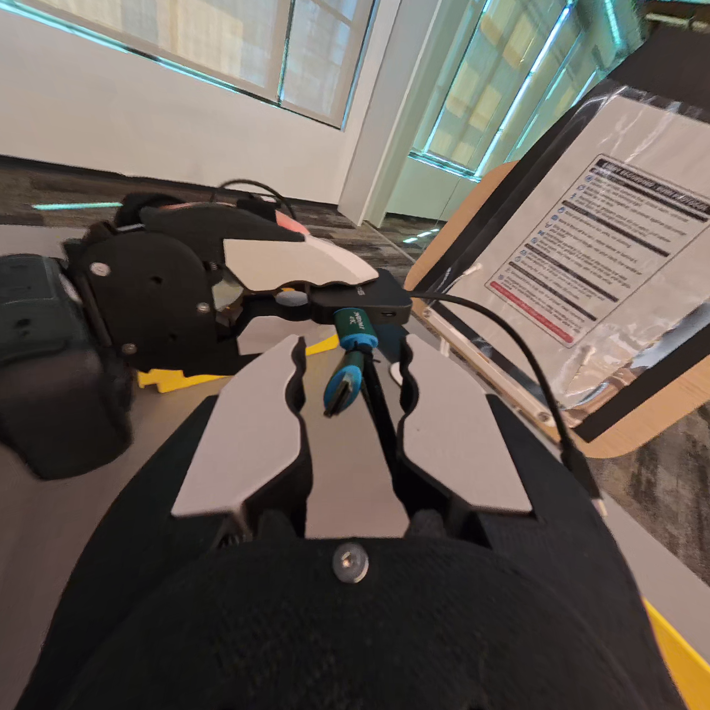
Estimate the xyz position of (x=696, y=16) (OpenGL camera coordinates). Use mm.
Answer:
(3872, 3834, -3374)

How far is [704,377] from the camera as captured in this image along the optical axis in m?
0.29

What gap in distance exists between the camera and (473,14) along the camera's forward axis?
3.06 meters

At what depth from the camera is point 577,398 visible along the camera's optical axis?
13.22 inches

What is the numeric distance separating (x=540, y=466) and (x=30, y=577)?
340mm

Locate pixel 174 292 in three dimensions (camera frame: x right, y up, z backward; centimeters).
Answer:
(-8.8, 3.1, -14.6)

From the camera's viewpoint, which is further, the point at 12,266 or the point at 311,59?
the point at 311,59

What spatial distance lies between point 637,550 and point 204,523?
625mm

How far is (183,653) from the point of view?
41 mm

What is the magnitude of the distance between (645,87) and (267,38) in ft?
9.71

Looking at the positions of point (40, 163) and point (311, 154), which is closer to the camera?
point (40, 163)

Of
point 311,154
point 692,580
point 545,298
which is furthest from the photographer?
point 311,154

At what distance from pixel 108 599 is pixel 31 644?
0.27 meters

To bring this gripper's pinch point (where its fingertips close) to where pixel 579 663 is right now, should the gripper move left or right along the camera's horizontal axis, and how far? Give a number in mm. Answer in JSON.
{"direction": "right", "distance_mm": 32}

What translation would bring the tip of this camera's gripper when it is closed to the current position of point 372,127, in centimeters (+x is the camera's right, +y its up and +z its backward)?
(17.7, 226.7, -283.6)

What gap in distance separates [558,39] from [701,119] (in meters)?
5.93

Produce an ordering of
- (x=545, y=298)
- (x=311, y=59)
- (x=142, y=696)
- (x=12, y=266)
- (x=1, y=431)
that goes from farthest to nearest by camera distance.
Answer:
(x=311, y=59), (x=545, y=298), (x=12, y=266), (x=1, y=431), (x=142, y=696)

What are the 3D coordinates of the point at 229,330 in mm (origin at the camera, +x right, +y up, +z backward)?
(-71, 14, -169)

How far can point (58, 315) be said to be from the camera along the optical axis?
8.8cm

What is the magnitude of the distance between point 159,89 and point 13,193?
1122 millimetres

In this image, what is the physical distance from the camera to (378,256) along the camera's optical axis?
294.6 cm

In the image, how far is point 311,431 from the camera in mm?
383

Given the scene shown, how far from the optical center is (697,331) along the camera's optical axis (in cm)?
28.7

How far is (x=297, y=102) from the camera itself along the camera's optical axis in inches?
102.70

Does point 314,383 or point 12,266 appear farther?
point 314,383

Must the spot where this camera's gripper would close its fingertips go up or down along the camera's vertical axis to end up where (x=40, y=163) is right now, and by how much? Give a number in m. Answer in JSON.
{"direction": "up", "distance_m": 1.243}

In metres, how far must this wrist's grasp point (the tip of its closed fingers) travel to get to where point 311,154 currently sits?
3.45
